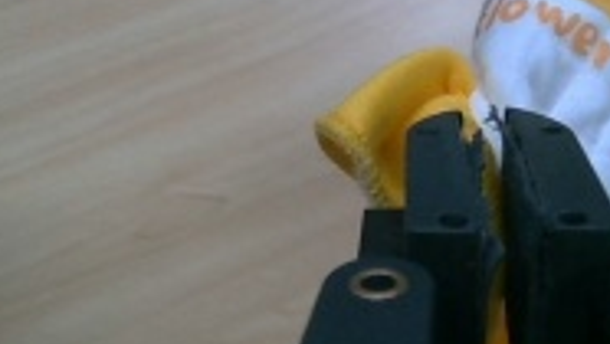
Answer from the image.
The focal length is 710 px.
The z-distance from the camera to the point at 109,175 is 27.3 cm.
A string stretched from the point at 168,237 to the point at 27,44 would measure 13.2 cm.
Measured from the camera, the point at 27,44 is 32.8 cm away.
The camera's distance to the point at 286,332 comes out to 22.3 cm.
Of the point at 113,253 and the point at 267,99, nearest the camera position is the point at 113,253.
